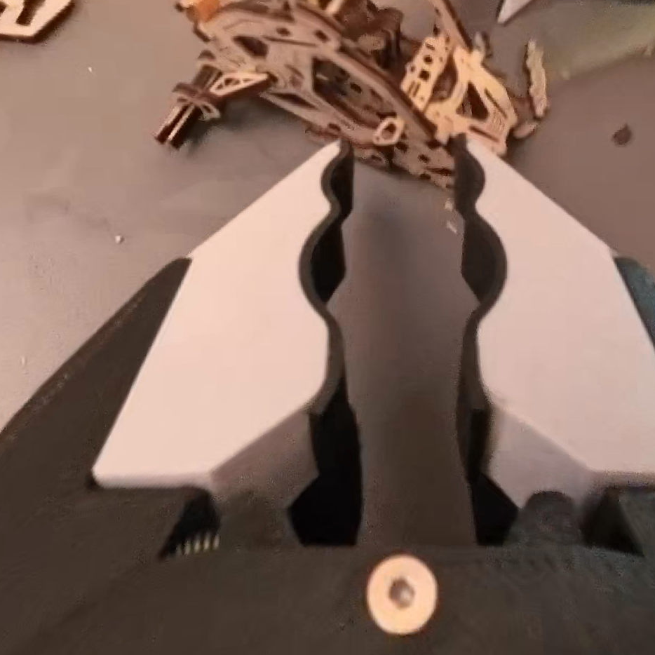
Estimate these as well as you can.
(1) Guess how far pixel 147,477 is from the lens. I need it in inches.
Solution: 2.8 in.
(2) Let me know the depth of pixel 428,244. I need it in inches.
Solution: 6.8 in.
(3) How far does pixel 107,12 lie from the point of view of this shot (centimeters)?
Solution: 17.3 cm.
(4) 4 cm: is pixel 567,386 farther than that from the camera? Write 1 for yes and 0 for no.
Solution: 1
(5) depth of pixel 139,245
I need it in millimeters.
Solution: 163 mm.
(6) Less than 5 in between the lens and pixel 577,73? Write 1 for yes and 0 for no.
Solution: 0
